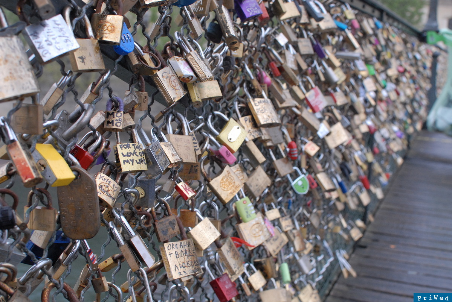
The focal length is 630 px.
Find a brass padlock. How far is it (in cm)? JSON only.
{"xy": [86, 49], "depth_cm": 62.7}
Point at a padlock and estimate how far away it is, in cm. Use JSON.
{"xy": [79, 206], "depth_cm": 63.3}
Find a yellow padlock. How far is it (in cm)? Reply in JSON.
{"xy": [52, 166], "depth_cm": 59.6}
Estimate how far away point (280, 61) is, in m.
1.06
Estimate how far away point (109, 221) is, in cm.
71.3
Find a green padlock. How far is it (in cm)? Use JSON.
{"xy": [245, 209], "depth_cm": 93.1}
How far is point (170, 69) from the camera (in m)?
0.75
